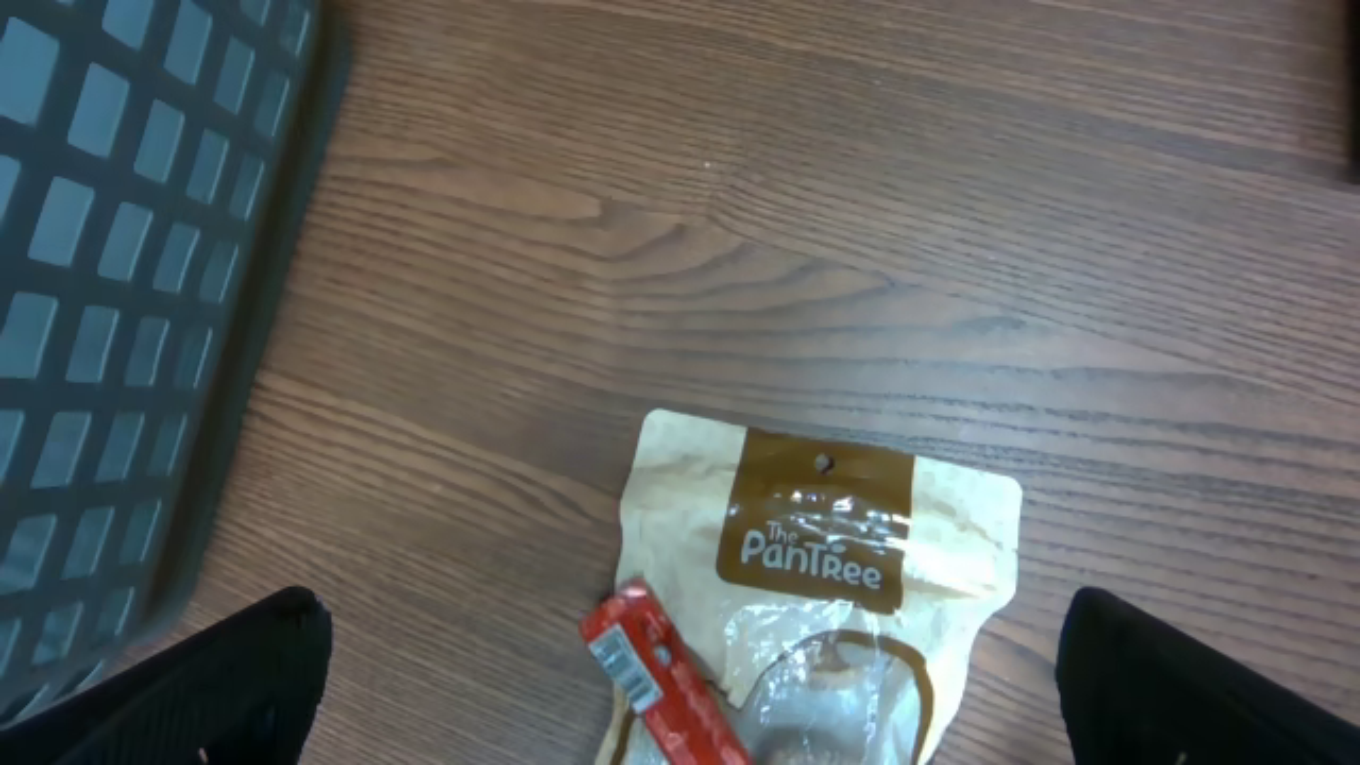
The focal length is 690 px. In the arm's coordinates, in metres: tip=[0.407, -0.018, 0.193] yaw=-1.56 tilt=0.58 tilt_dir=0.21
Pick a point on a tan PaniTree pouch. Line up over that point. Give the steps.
Tan PaniTree pouch: at (819, 540)
Where the gripper would land: (738, 520)
Offset right in the picture ≈ 0.032 m
Offset up in the picture ≈ -0.007 m
Picture right, in the arm's axes = (cos(yaw), sin(yaw)) = (cos(-1.56), sin(-1.56)) = (0.011, -1.000)
Picture up, in the arm's axes = (-sin(yaw), cos(yaw)) = (1.000, 0.011)
Move = offset right · picture right + offset up · picture up = 0.032 · (0.011, -1.000) + (-0.007) · (1.000, 0.011) = (-0.007, -0.032) m
Goal = tip + move = (0.407, -0.018) + (-0.007, -0.032) = (0.400, -0.050) m
Distance to move = √((-0.007)² + (-0.032)²) = 0.033 m
Lined up before moving (within 0.02 m)? 0.033 ≥ 0.02, so no
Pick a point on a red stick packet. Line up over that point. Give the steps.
Red stick packet: at (664, 681)
Where the gripper would land: (738, 520)
Offset right in the picture ≈ -0.029 m
Offset up in the picture ≈ -0.063 m
Picture right, in the arm's axes = (cos(yaw), sin(yaw)) = (cos(-1.56), sin(-1.56)) = (0.011, -1.000)
Picture up, in the arm's axes = (-sin(yaw), cos(yaw)) = (1.000, 0.011)
Move = offset right · picture right + offset up · picture up = -0.029 · (0.011, -1.000) + (-0.063) · (1.000, 0.011) = (-0.063, 0.028) m
Goal = tip + move = (0.407, -0.018) + (-0.063, 0.028) = (0.344, 0.010) m
Distance to move = √((-0.063)² + 0.028²) = 0.069 m
Lined up before moving (within 0.02 m)? 0.069 ≥ 0.02, so no
